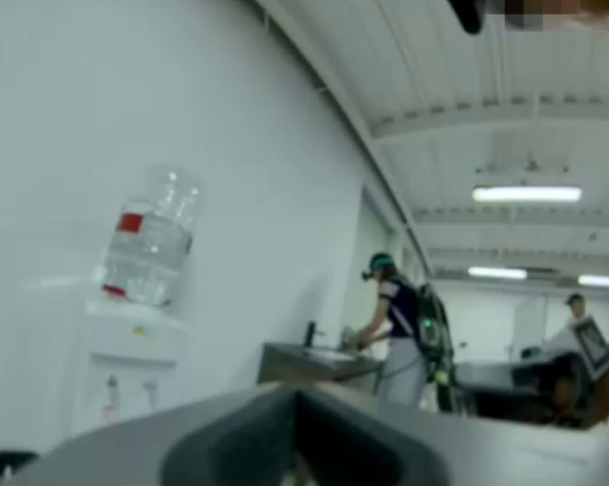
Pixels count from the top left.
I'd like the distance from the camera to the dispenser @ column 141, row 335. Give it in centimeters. ~51.9 cm
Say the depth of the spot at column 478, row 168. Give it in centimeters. ~248.8 cm
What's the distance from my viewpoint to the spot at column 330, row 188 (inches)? ~79.5 in
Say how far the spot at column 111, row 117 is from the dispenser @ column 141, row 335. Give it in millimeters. ~873 mm
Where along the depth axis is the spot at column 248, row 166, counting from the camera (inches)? ~52.1 in
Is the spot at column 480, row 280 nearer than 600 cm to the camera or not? yes
